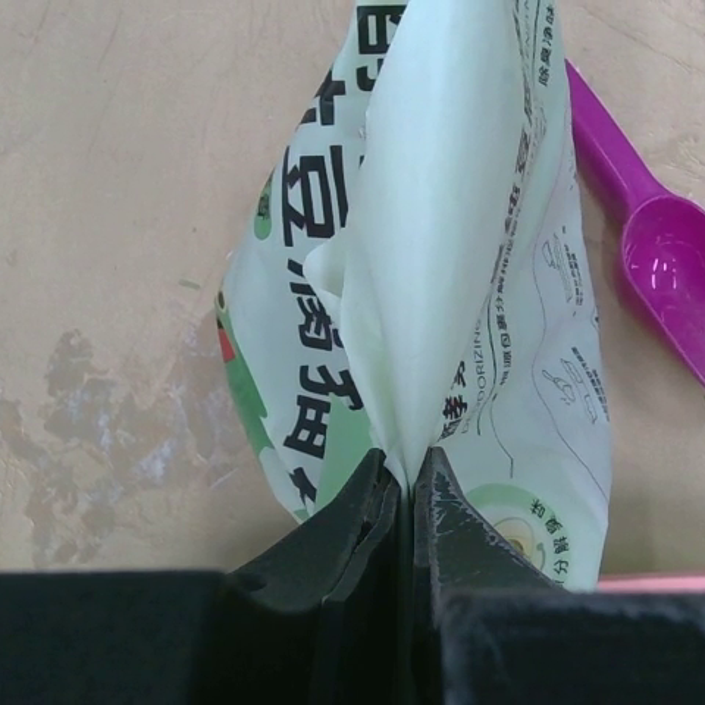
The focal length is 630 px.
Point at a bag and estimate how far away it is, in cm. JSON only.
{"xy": [410, 315], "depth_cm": 11.9}
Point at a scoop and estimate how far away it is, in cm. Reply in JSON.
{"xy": [692, 287], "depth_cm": 32.5}
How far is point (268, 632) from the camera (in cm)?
4.3
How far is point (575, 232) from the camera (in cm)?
22.7
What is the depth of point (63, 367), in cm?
34.9
